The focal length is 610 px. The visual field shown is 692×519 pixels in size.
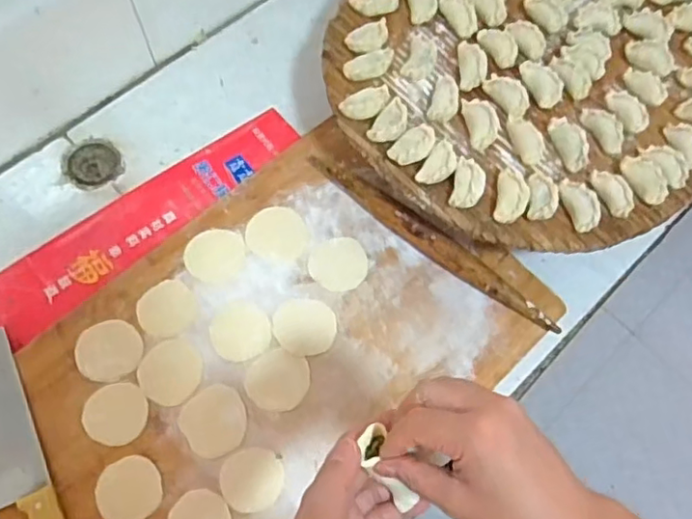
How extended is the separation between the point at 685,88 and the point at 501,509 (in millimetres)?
591

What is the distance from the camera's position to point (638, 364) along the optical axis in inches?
55.94

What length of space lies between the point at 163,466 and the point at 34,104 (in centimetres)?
43.6

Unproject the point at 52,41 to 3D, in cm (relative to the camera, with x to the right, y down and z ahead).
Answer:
(-31.7, -23.5, 70.4)

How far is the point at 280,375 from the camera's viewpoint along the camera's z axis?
0.64 meters

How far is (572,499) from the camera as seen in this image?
1.002ft

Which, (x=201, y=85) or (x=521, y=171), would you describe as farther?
(x=201, y=85)

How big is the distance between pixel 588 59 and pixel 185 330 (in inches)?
20.83

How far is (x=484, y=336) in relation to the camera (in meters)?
0.66

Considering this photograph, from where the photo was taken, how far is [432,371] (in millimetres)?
646

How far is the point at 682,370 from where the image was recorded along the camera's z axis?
1.43m

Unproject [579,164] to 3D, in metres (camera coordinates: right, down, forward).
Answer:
(0.243, -0.097, 0.627)

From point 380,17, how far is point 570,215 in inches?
12.19

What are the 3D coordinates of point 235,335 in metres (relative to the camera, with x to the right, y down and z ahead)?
(-0.115, 0.082, 0.654)

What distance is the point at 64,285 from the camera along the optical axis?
2.289 feet

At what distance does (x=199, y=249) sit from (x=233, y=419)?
7.63 inches

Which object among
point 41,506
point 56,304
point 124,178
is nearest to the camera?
point 41,506

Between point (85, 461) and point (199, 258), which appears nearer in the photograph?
point (85, 461)

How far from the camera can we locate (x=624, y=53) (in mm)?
701

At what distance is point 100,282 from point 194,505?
274 millimetres

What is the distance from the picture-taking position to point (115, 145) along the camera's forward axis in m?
0.78

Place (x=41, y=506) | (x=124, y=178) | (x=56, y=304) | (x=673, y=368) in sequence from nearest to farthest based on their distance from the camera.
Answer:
(x=41, y=506) → (x=56, y=304) → (x=124, y=178) → (x=673, y=368)

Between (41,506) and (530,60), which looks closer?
(41,506)
